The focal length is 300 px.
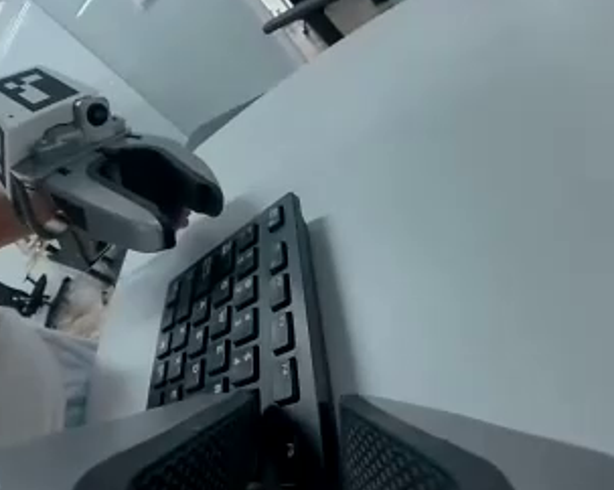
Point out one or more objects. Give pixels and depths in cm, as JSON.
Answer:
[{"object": "keyboard", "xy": [232, 312], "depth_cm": 14.4}]

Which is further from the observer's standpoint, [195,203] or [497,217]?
[195,203]

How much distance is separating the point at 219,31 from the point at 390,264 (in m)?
1.901

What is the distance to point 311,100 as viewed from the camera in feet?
0.904

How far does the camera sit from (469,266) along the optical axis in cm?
11.5

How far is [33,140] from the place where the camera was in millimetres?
173

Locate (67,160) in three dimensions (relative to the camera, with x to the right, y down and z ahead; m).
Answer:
(-0.177, -0.063, 0.188)

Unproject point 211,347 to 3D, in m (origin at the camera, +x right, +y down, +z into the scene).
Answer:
(-0.045, 0.048, 0.136)

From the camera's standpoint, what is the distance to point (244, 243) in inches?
6.15

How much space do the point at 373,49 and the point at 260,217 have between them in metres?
0.221

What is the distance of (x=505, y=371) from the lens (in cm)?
8.9

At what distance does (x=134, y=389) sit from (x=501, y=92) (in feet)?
1.069

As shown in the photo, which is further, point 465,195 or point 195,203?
point 195,203

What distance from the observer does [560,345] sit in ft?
0.267

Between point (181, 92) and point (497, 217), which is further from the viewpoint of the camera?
point (181, 92)

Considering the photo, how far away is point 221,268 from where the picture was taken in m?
0.158

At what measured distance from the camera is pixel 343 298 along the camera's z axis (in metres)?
0.141

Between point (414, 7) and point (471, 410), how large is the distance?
1.185 feet
